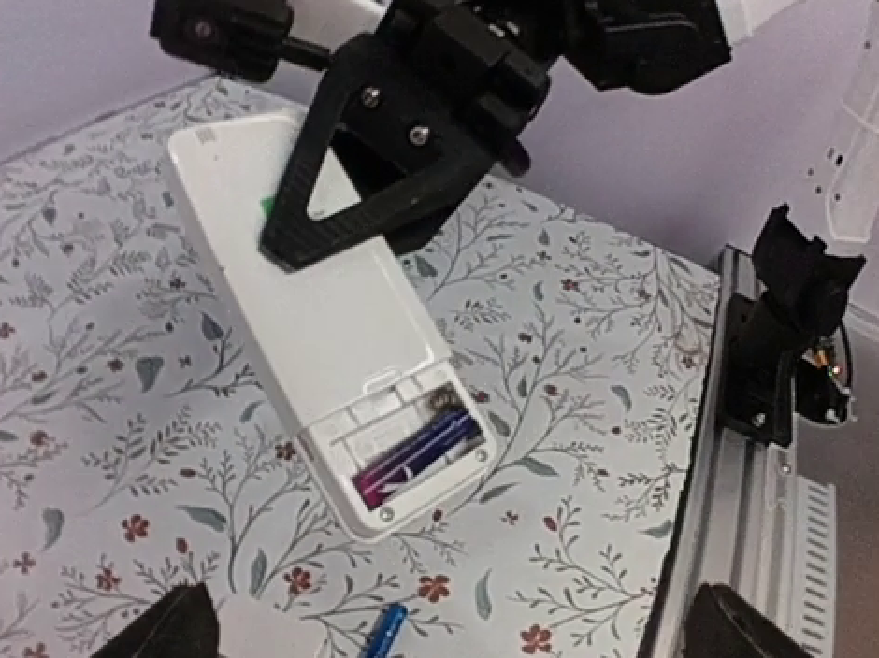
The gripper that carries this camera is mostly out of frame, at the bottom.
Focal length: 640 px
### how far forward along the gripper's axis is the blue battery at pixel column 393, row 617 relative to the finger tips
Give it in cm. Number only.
14.1

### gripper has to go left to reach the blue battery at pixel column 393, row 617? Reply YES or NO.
YES.

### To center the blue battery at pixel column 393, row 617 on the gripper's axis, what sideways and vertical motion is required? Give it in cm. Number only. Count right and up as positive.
(-2.9, -18.6)

